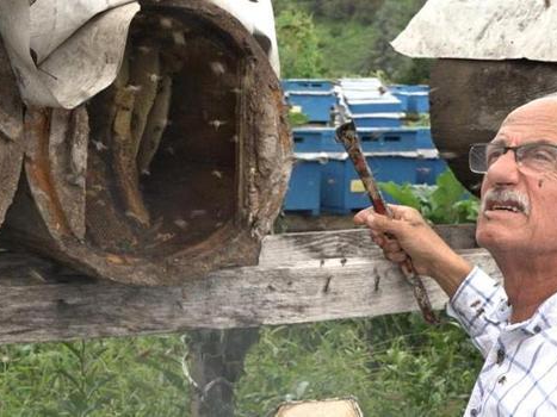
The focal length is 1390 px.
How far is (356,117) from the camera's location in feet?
32.6

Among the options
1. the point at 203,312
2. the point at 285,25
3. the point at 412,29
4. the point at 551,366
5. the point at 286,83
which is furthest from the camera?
the point at 285,25

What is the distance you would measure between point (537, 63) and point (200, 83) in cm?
109

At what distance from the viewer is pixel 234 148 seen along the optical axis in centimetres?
353

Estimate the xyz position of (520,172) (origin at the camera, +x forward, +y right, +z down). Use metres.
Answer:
(2.72, 0.47, -0.07)

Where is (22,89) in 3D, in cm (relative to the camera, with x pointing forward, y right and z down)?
(299, -55, -26)

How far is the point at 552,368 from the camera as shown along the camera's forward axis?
254 centimetres

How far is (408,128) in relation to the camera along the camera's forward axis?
31.6 ft

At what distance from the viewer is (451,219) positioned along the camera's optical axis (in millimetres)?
7003

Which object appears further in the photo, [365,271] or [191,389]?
[191,389]

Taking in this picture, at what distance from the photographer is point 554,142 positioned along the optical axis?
8.82 ft

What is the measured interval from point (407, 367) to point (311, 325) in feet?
1.98

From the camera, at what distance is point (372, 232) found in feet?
12.4

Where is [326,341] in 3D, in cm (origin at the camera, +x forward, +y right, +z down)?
(619, 21, 59)

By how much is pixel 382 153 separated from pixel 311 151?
0.50 meters

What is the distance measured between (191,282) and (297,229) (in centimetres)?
590

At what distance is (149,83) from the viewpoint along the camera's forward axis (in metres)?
3.49

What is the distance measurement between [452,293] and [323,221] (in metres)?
6.05

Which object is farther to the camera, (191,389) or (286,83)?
(286,83)

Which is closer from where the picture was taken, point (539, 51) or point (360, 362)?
point (539, 51)

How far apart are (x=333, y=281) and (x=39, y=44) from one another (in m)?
1.19

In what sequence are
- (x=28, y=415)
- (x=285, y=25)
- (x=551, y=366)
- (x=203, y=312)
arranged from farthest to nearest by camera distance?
(x=285, y=25)
(x=28, y=415)
(x=203, y=312)
(x=551, y=366)

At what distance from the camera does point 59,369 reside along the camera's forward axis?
5.26 m
